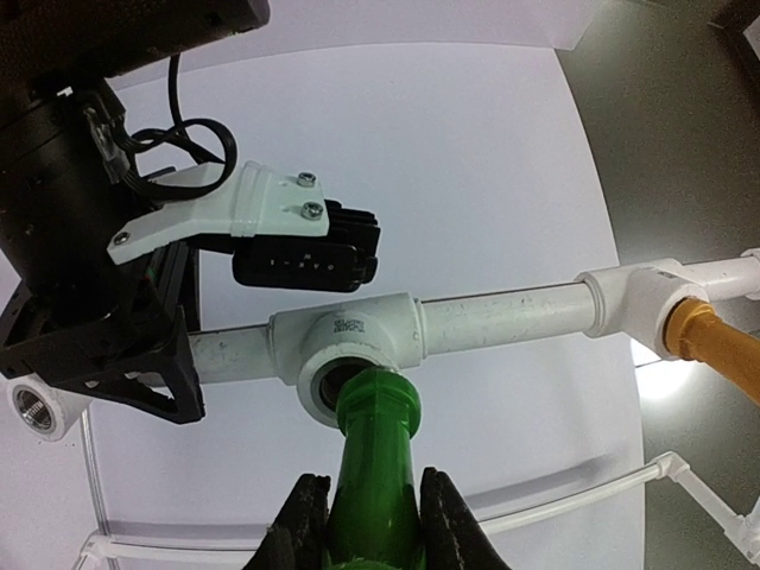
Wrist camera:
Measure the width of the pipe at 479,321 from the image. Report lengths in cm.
Best guess: 2.4 cm.

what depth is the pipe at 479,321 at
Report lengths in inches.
About 7.0 in from the camera.

